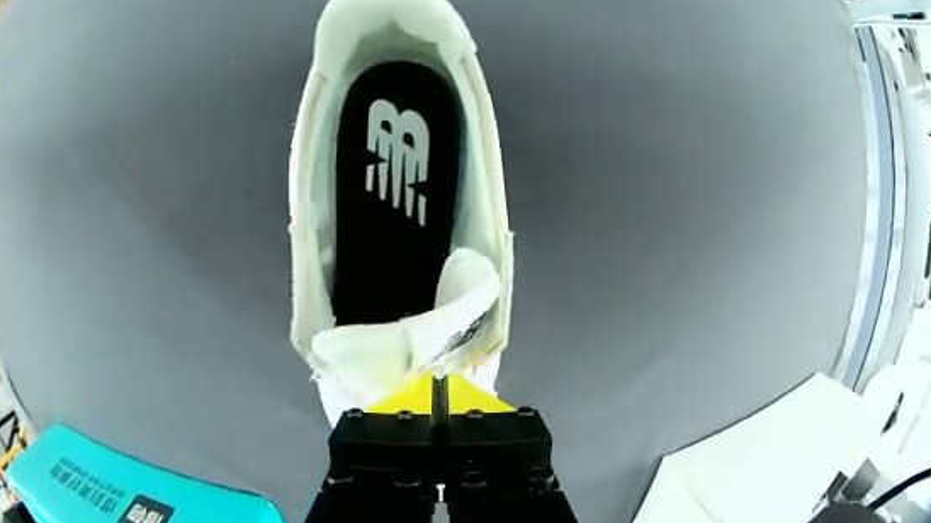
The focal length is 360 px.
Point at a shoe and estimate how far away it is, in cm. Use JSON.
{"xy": [401, 238], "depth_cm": 17.4}
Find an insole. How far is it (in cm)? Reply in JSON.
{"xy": [398, 143], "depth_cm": 16.4}
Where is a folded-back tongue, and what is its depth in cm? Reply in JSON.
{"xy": [371, 357], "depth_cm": 10.9}
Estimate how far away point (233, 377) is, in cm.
22.3
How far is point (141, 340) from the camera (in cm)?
21.4
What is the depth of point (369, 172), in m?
0.17
